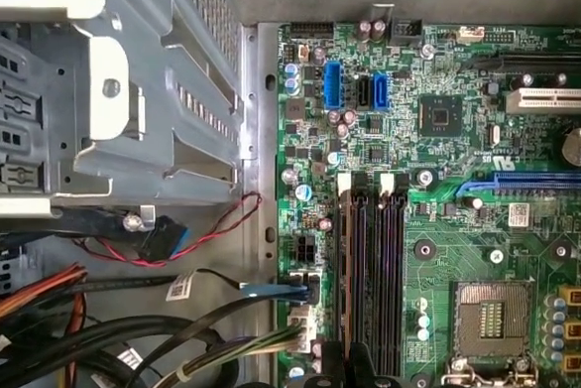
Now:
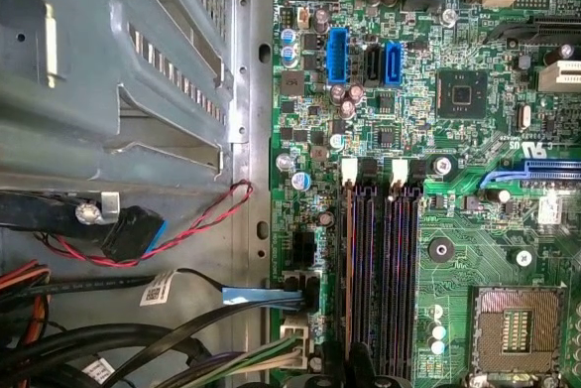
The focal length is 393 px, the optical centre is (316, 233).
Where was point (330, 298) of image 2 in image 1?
[329, 293]
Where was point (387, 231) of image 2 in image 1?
[377, 235]
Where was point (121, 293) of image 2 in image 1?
[148, 290]
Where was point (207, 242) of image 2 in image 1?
[222, 246]
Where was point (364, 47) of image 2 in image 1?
[356, 77]
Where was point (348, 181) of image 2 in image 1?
[344, 192]
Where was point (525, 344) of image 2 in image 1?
[500, 331]
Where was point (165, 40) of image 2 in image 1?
[197, 87]
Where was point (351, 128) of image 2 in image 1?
[346, 146]
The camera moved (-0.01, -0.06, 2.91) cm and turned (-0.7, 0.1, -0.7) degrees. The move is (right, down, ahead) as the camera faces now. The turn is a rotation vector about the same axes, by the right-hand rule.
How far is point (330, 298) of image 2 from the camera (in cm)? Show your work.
Same point in image 1: (329, 293)
Lens distortion: small
Corrected for the turn = (329, 293) rotated by (0.7, -0.1, 0.7) degrees = (328, 288)
Disparity in y = 288 - 298 = -10 px
Pixels from centre = 288 - 233 = 55 px
Depth = (focal length * move down - pixels from centre * move ahead) / disparity = (393 * (-0.06) - 55 * 2.91) / (-10) = (-23.58 - 160.05) / (-10) = -183.63 / (-10) = 18.4 cm
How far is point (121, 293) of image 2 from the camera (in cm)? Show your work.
Same point in image 1: (148, 290)
Lens distortion: small
Corrected for the turn = (148, 290) rotated by (0.7, -0.1, 0.7) degrees = (147, 283)
Disparity in x = 147 - 121 = 26 px
Pixels from centre = 147 - 316 = -169 px
Depth = (focal length * move right - pixels from centre * move ahead) / disparity = (393 * (-0.01) - (-169) * 2.91) / 26 = (-3.93 - (-491.79)) / 26 = 487.86 / 26 = 18.8 cm
